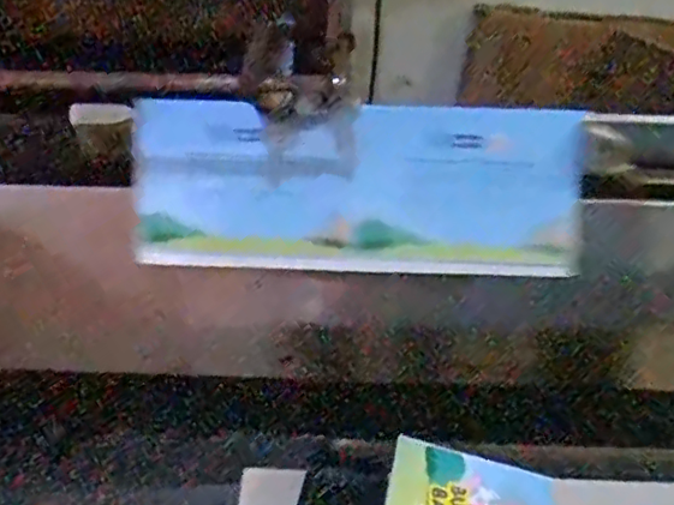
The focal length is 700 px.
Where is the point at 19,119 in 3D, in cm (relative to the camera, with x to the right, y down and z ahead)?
(-22.8, -9.6, 50.4)

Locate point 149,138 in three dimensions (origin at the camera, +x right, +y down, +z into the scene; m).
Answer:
(-0.133, -0.081, 0.497)

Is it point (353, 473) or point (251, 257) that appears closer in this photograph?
point (353, 473)

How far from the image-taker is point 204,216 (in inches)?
19.97

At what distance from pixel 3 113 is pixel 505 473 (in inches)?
17.10

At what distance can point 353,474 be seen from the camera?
0.461 m

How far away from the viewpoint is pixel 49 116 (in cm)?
50.2

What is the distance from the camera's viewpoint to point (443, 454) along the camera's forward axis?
479 mm

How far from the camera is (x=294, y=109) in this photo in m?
0.482

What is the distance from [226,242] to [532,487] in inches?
10.74

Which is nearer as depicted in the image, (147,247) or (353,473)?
(353,473)

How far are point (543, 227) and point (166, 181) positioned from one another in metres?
0.271

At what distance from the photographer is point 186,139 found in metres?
0.495

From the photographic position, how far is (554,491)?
0.475 metres

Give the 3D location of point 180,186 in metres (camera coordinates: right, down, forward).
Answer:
(-0.112, -0.047, 0.501)

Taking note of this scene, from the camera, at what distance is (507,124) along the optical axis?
48.8 centimetres

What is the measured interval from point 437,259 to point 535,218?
7.4cm

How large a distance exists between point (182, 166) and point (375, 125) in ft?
0.458

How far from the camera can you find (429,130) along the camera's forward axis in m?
0.493

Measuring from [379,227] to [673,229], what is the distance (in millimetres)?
208
